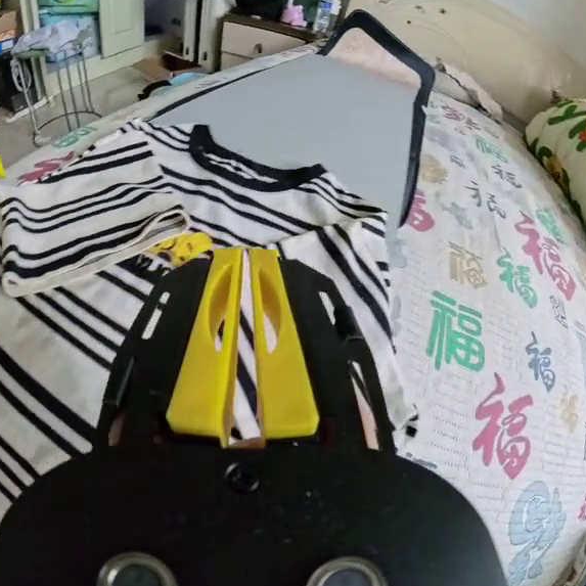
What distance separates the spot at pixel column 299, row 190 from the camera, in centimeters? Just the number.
36.3
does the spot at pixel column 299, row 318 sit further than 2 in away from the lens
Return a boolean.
True
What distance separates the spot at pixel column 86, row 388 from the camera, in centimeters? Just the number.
18.5
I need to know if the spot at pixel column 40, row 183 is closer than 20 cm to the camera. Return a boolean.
False
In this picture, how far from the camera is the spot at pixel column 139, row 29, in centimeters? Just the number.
133.2
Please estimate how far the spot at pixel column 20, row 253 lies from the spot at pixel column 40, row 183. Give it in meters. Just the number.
0.136
